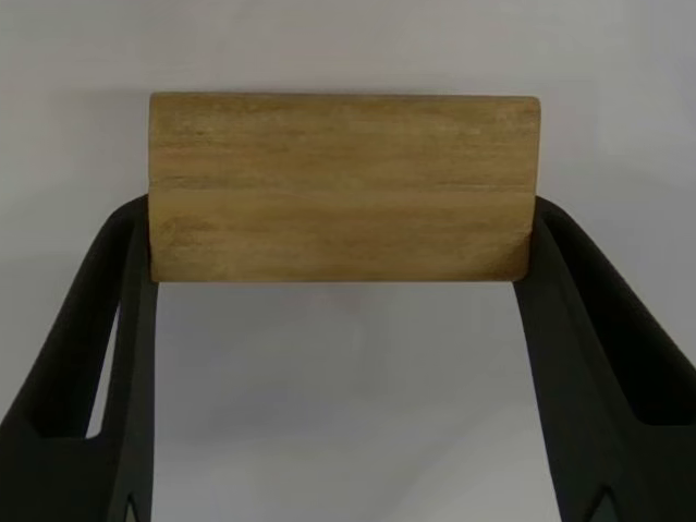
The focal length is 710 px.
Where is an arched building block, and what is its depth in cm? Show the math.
Location: (343, 187)
Opposite edges: (149, 186), (535, 191)
Size in pixels = √((535 - 149)² + (191 - 186)²) = 386 px
Physical size ≈ 6.2 cm
Depth = focal length · physical size / size in pixels = 710 · 6.2 / 386 = 11.4 cm
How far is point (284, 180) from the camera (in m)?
0.112
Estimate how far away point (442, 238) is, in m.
0.115
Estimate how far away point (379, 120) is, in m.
0.110
